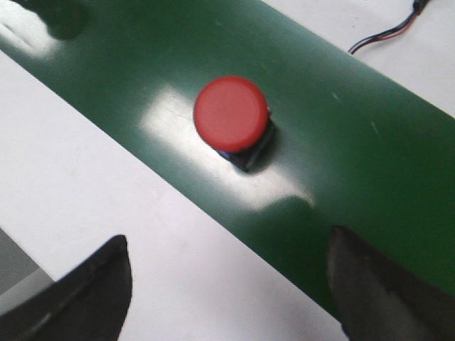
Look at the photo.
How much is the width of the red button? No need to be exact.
about 0.03m
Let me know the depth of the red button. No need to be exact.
about 0.15m
